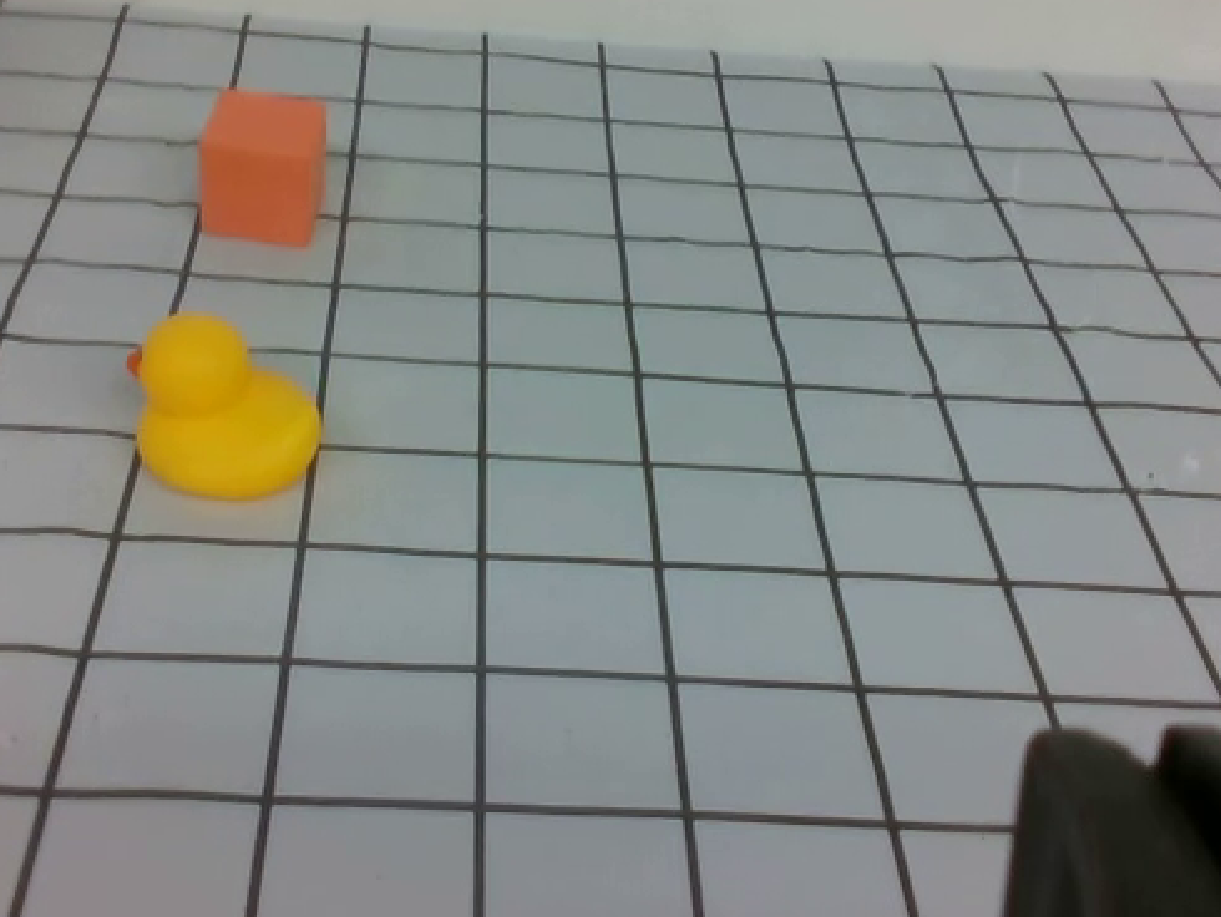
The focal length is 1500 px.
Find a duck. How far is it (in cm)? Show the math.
Pixel: (228, 432)
Edge pixels: (135, 349), (285, 484)
Size in pixels = √((285 − 135)² + (484 − 349)²) = 202 px
Real size ≈ 5.1 cm
Depth = focal length × real size / size in pixels = 1500 × 5.1 / 202 = 37.9 cm
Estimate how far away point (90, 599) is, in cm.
36.4
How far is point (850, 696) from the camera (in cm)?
36.8
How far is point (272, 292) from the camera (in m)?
0.459
